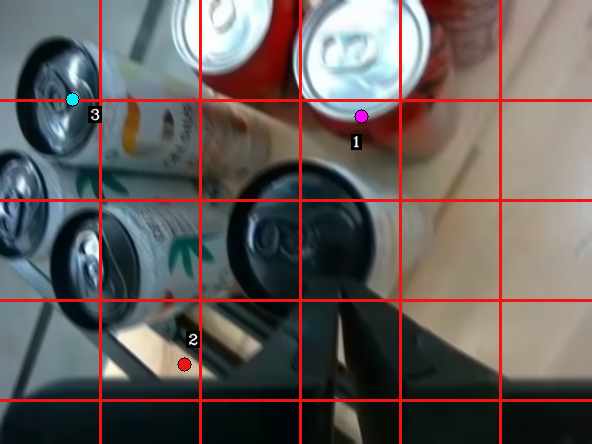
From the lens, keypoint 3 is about 17.6 cm away.
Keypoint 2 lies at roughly 39.4 cm from the camera.
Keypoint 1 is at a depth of 15.3 cm.
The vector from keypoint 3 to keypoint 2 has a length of 29.3 cm.
